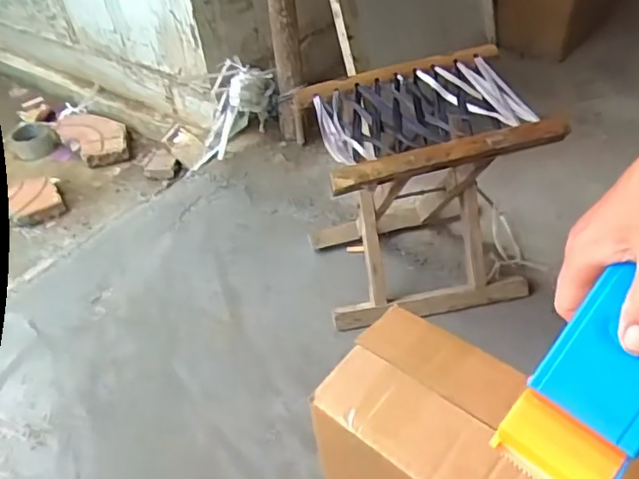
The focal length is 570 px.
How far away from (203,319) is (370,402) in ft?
1.394

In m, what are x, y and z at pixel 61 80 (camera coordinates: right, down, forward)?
(-0.624, -0.385, 1.388)

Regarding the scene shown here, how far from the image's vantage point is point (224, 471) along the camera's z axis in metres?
0.657

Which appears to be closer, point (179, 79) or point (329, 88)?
point (329, 88)

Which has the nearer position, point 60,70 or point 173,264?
point 173,264

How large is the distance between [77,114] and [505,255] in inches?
39.08

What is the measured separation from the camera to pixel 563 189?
1.095 m

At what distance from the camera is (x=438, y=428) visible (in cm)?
43.3

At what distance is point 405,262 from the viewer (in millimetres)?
880

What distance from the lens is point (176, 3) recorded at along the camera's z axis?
3.283ft

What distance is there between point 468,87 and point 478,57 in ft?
0.175

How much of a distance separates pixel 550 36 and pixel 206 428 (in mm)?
1113

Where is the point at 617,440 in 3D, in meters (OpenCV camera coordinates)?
(0.151, 0.102, 0.290)

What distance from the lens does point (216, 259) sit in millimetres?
916

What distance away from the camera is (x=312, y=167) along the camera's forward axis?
1.052 m

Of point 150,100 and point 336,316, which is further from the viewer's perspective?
point 150,100

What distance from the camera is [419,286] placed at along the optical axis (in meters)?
0.856

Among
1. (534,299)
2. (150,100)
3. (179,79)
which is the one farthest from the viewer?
(150,100)

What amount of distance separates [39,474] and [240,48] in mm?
810

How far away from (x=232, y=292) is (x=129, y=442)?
25.2 centimetres

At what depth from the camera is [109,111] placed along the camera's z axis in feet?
4.256

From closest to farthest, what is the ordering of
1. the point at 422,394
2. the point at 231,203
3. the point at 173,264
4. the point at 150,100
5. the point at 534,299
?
the point at 422,394 → the point at 534,299 → the point at 173,264 → the point at 231,203 → the point at 150,100

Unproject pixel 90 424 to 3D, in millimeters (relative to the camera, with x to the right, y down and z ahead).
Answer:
(-289, 234, 724)
